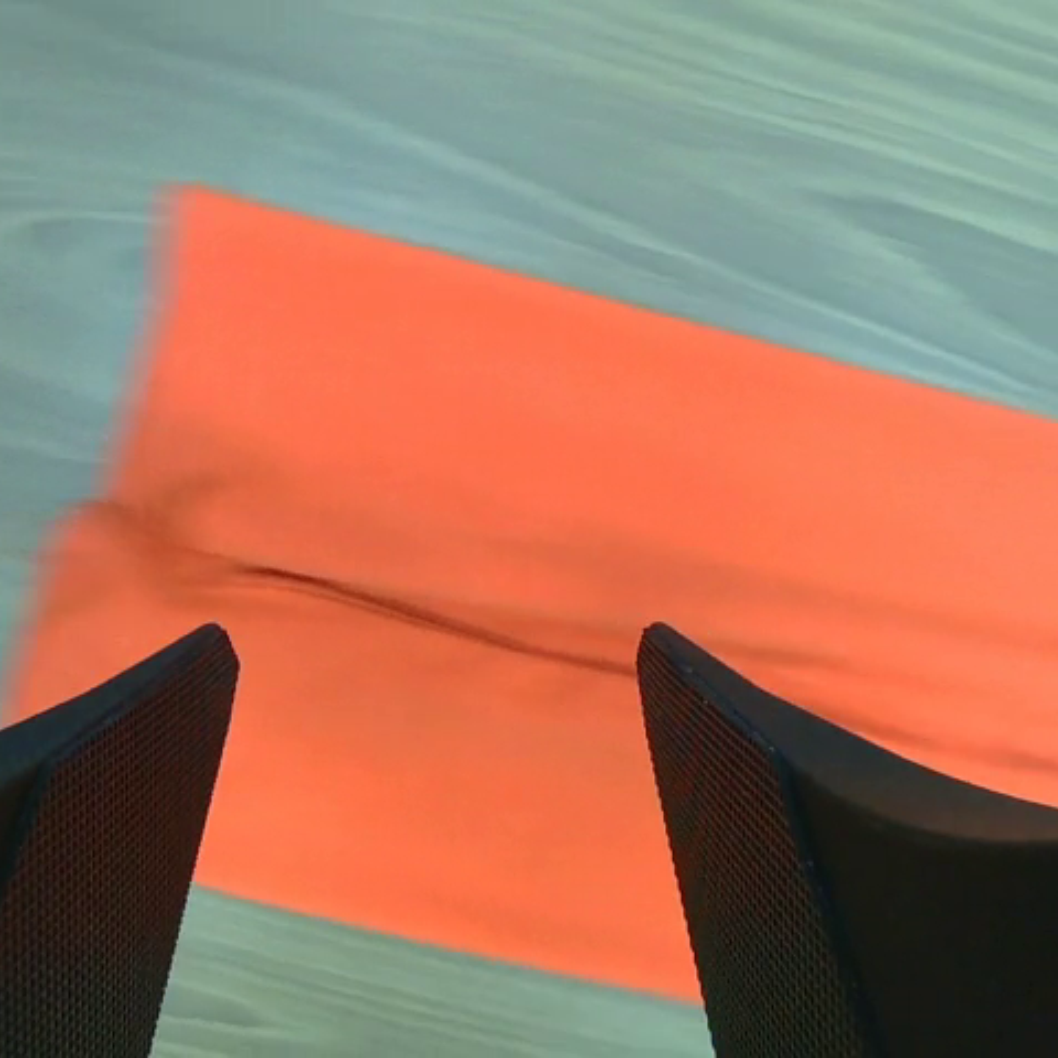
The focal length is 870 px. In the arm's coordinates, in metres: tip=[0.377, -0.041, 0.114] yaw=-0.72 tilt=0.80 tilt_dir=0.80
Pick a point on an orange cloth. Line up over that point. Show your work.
Orange cloth: at (428, 472)
Where the gripper would land: (431, 565)
Gap right in the picture ≈ 0.000 m
Gap up in the picture ≈ 0.028 m
Picture right, in the arm's axes = (cos(yaw), sin(yaw)) = (cos(-0.72), sin(-0.72)) = (0.752, -0.659)
Picture up, in the arm's axes = (-sin(yaw), cos(yaw)) = (0.659, 0.752)
Move = gap right * picture right + gap up * picture up = 0.000 * (0.752, -0.659) + 0.028 * (0.659, 0.752) = (0.018, 0.021) m
Target = tip + move = (0.377, -0.041) + (0.018, 0.021) = (0.395, -0.020) m
Distance to move = sqrt(0.018^2 + 0.021^2) = 0.028 m
Lined up already (within 0.02 m)? 0.028 >= 0.02, so no
